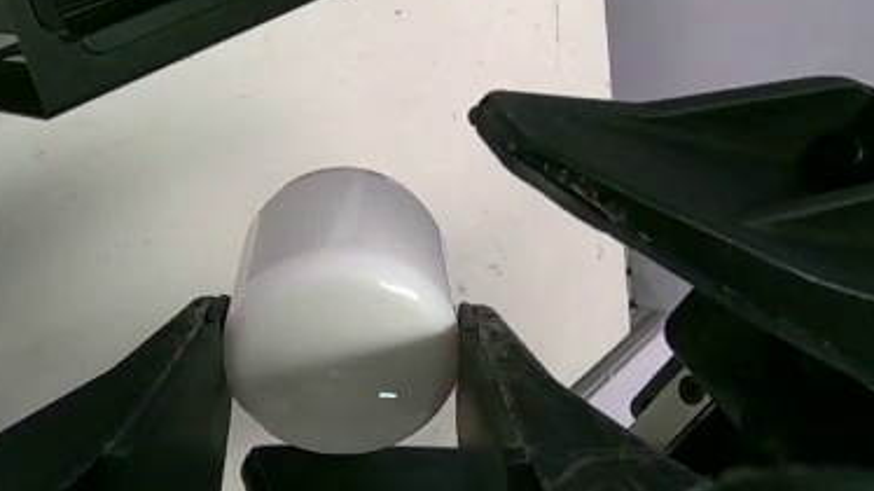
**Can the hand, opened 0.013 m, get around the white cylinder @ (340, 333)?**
No.

